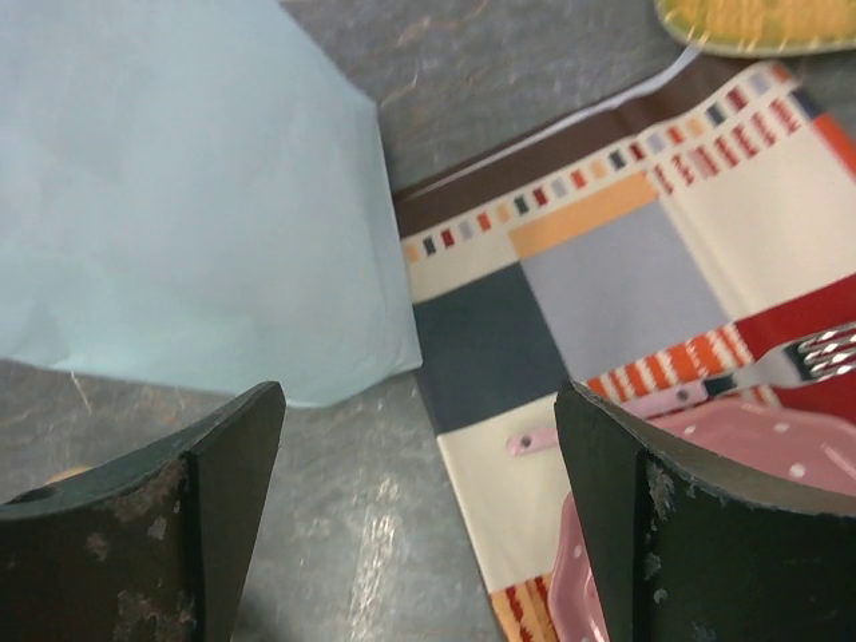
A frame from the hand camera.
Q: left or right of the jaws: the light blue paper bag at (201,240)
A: left
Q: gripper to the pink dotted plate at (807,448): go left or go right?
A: right
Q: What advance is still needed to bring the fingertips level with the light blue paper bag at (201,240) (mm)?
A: approx. 59 mm
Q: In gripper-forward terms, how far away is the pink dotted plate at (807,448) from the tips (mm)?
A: approx. 41 mm
